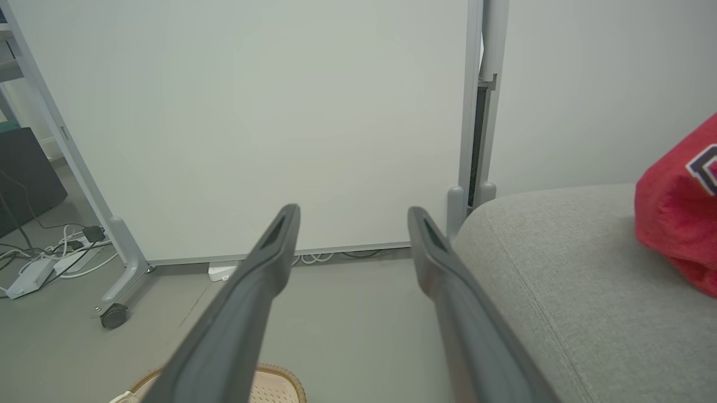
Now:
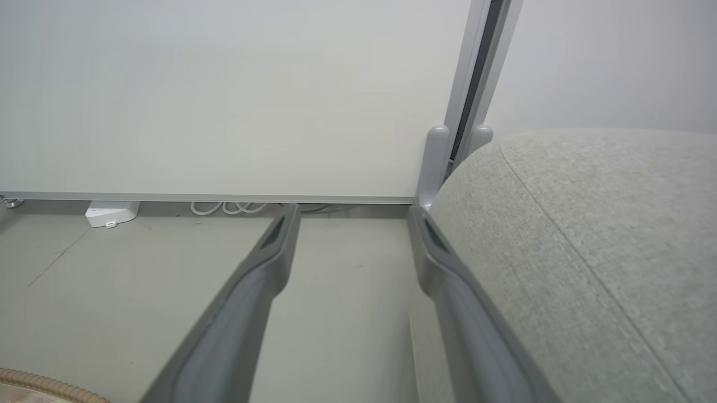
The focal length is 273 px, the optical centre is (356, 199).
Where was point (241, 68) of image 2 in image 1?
[321, 168]
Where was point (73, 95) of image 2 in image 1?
[213, 193]
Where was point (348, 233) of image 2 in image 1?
[397, 270]
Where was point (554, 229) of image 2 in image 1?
[503, 251]
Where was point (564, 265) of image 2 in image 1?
[505, 265]
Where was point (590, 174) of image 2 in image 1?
[521, 223]
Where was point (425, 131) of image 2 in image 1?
[446, 191]
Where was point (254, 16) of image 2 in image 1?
[329, 138]
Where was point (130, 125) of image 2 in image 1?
[247, 208]
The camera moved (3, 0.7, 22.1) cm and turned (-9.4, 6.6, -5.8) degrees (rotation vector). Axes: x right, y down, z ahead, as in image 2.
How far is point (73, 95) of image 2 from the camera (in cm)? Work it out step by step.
In image 1: (213, 193)
Lens distortion: too large to triangulate
Depth ≈ 43.5 cm
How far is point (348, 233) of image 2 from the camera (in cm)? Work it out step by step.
In image 1: (397, 270)
Lens distortion: small
With the camera's turn undone = (397, 270) rotated by (9.4, -6.6, 5.8) degrees = (360, 225)
Parallax in x = 360 - 348 = 12 px
Pixels from centre = 360 - 356 = 4 px
Depth = (focal length · move right - pixels from centre · move ahead) / parallax = (273 · 3 - 4 · 22.1) / 12 = (819 - 88.4) / 12 = 730.6 / 12 = 60.9 cm
